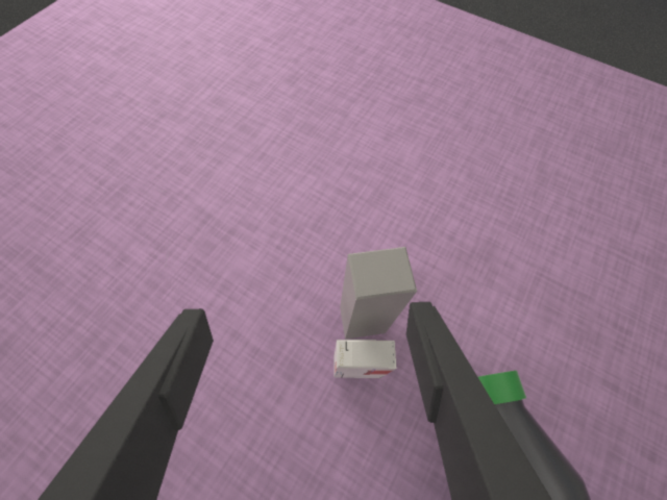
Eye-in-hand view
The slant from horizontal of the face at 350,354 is 0 deg.
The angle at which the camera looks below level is 65 deg.
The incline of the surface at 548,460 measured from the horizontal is 28 deg.
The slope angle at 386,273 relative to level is 0 deg.
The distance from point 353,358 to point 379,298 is 4 centimetres.
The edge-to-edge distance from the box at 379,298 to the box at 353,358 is 1 centimetre.
